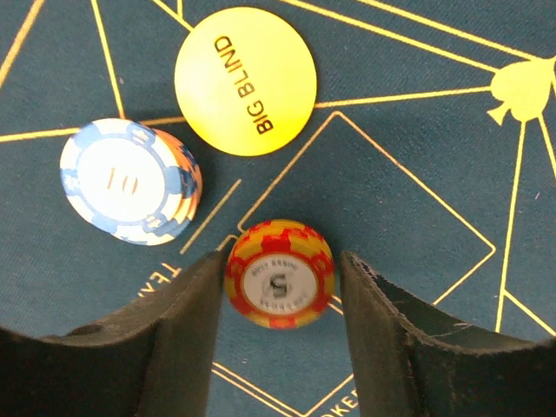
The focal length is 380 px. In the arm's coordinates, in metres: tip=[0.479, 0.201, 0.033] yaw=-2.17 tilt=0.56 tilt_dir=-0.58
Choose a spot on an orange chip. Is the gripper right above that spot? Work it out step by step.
Orange chip: pixel (281, 274)
Spot straight below the gripper: (279, 280)
Offset right in the image ≈ 0.001 m
Offset up in the image ≈ 0.008 m
Image right, in the arm's axes = (cos(yaw), sin(yaw)) = (cos(-2.17), sin(-2.17)) = (-0.564, -0.826)
Image up, in the arm's axes = (-sin(yaw), cos(yaw)) = (0.826, -0.564)
Move = offset right × image right + offset up × image up = 0.001 × (-0.564, -0.826) + 0.008 × (0.826, -0.564) = (0.006, -0.005) m
Target = tip + move = (0.479, 0.201) + (0.006, -0.005) = (0.485, 0.196) m
Distance to move = √(0.006² + (-0.005)²) = 0.008 m
Lined up (within 0.02 m)? 0.008 < 0.02, so yes
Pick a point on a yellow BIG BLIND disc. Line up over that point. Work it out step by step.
Yellow BIG BLIND disc: pixel (244, 80)
Spot straight below the gripper: (279, 280)
Offset right in the image ≈ -0.011 m
Offset up in the image ≈ 0.075 m
Image right, in the arm's axes = (cos(yaw), sin(yaw)) = (cos(-2.17), sin(-2.17)) = (-0.564, -0.826)
Image up, in the arm's axes = (-sin(yaw), cos(yaw)) = (0.826, -0.564)
Move = offset right × image right + offset up × image up = -0.011 × (-0.564, -0.826) + 0.075 × (0.826, -0.564) = (0.068, -0.033) m
Target = tip + move = (0.479, 0.201) + (0.068, -0.033) = (0.547, 0.168) m
Distance to move = √(0.068² + (-0.033)²) = 0.076 m
Lined up before moving (within 0.02 m)? 0.076 ≥ 0.02, so no
